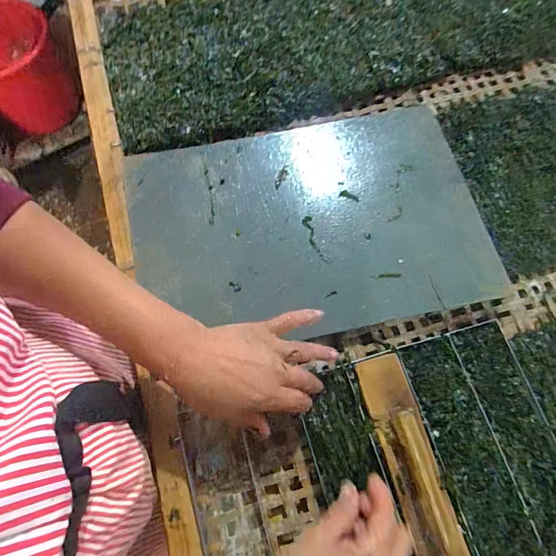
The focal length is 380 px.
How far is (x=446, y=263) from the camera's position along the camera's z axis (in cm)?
44.2

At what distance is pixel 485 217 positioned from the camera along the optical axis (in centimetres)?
47.7

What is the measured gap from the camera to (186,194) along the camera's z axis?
483mm

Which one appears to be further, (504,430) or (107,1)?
(107,1)

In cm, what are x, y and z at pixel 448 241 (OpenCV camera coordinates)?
(20.0, -4.2, 45.2)

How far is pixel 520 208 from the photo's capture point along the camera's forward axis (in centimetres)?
48.5

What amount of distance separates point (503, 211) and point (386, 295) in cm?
19.8

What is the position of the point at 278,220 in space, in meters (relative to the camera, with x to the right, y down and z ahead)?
(0.001, -0.071, 0.471)

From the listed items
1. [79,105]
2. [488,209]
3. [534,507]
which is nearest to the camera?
[534,507]

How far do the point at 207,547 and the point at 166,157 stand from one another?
0.445m

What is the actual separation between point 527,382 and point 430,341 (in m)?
0.109

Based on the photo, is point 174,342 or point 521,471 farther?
point 521,471

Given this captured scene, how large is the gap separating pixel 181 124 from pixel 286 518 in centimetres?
48.5

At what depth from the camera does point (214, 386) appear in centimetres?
32.2

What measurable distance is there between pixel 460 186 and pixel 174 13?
0.487 m

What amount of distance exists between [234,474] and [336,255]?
0.263 meters

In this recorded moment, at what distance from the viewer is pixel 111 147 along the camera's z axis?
1.700 feet

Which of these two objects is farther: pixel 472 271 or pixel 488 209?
pixel 488 209

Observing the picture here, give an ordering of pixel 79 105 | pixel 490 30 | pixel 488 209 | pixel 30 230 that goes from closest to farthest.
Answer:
pixel 30 230 < pixel 488 209 < pixel 490 30 < pixel 79 105

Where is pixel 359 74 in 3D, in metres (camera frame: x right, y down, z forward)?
(0.115, -0.290, 0.548)

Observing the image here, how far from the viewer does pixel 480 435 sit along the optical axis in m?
0.396

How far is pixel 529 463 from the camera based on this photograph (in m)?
0.391

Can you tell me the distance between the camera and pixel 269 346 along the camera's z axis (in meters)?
0.350
